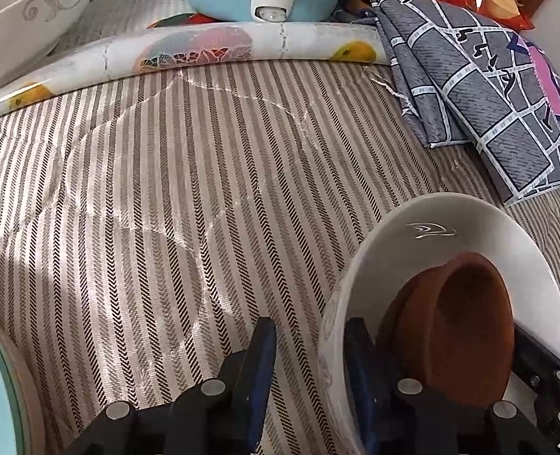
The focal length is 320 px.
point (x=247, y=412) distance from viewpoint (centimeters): 6.9
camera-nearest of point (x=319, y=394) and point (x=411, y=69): point (x=319, y=394)
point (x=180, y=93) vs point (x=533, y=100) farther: point (x=533, y=100)
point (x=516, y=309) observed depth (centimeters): 11.7
